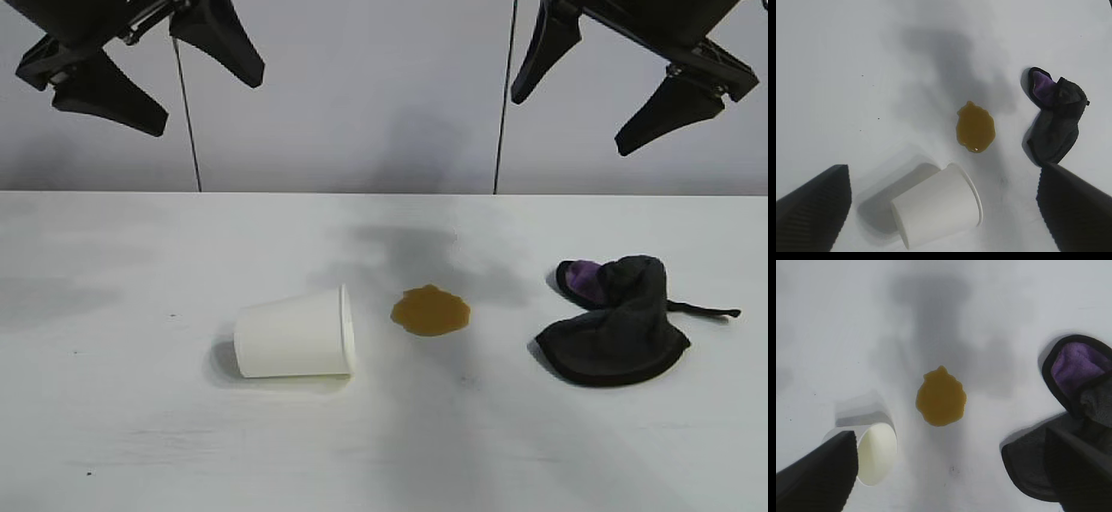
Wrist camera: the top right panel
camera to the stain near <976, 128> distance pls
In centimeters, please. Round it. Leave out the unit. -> 37
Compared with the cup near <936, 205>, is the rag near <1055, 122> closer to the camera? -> no
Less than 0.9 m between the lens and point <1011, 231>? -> yes
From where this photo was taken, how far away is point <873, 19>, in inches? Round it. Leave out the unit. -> 13
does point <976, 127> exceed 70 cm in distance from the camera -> no
